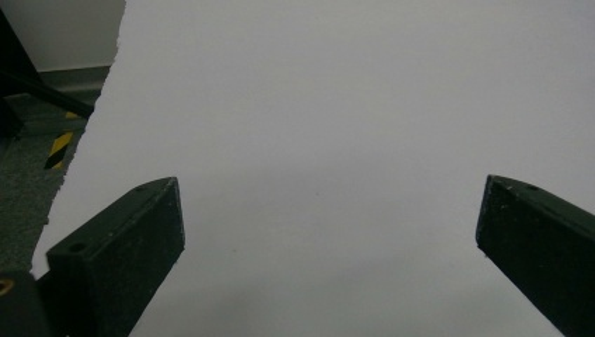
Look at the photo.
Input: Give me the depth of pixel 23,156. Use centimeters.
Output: 95.5 centimeters
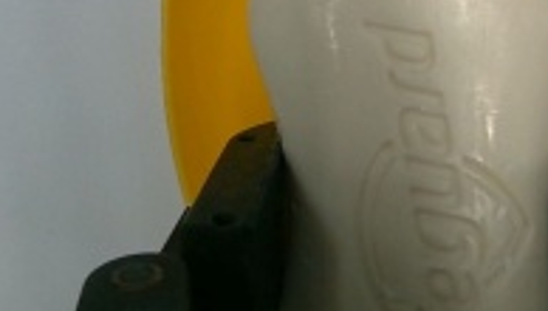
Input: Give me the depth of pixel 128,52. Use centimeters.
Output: 17.9 centimeters
